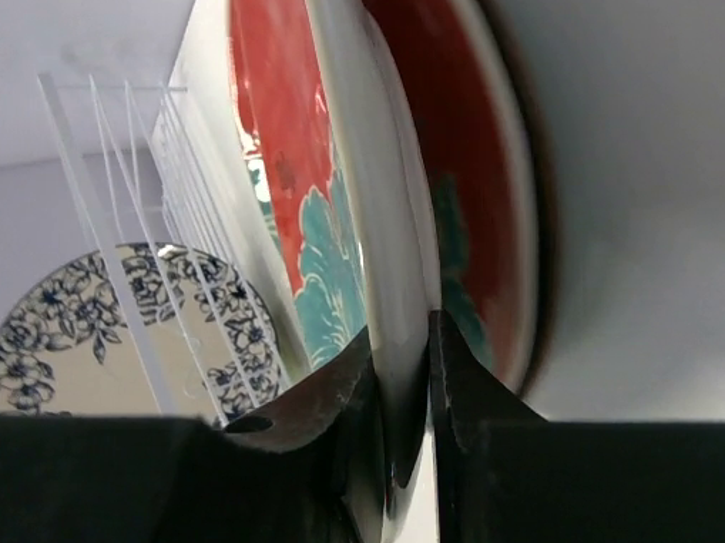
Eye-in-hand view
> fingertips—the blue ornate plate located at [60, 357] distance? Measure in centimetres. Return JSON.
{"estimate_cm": 40.4}
